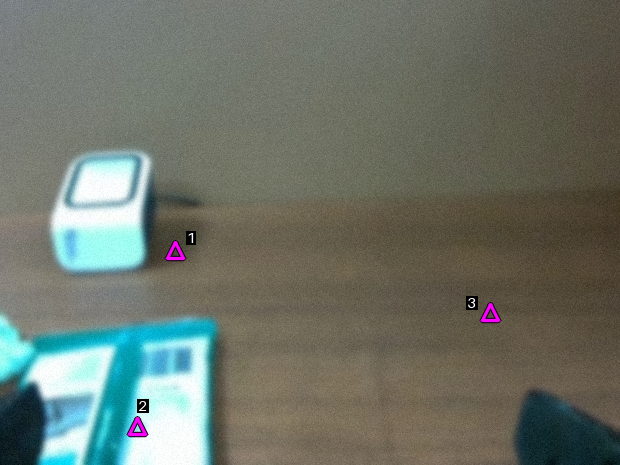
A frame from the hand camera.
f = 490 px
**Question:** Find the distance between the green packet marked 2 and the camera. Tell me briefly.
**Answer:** 0.288 m.

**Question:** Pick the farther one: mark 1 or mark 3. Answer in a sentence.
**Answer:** The more distant is mark 1.

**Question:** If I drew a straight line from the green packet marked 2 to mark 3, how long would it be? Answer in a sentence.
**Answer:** My estimate is 0.290 m.

